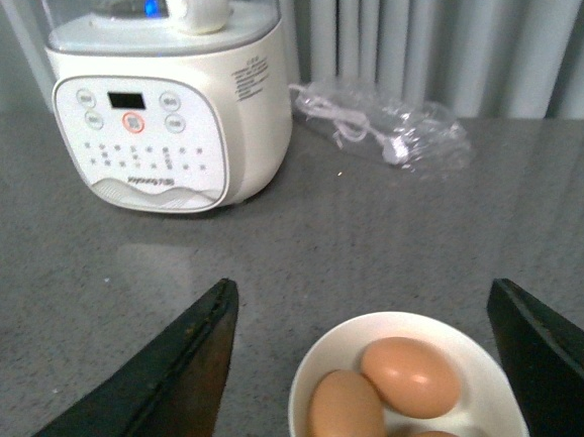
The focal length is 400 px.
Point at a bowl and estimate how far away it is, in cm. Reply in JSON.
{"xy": [470, 417], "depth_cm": 23.3}
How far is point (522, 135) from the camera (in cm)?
54.4
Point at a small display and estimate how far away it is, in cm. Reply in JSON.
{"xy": [119, 99], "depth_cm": 32.6}
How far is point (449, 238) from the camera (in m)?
0.379
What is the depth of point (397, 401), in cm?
22.4
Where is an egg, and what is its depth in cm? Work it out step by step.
Location: (414, 378)
Edge pixels: (381, 397), (441, 354)
Size in the image = √((441 − 381)² + (397 − 354)²) = 74 px
Physical size ≈ 4.3 cm
Depth = focal length × physical size ÷ size in the image = 400 × 4.3 ÷ 74 = 23.2 cm
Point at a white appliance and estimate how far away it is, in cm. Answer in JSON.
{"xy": [172, 98], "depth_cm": 32.0}
